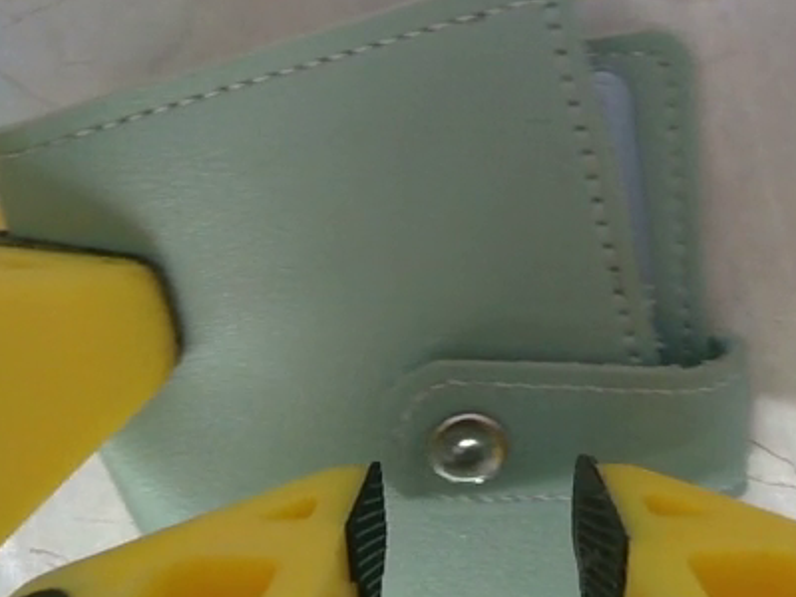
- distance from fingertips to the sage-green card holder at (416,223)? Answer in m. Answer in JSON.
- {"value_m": 0.034}
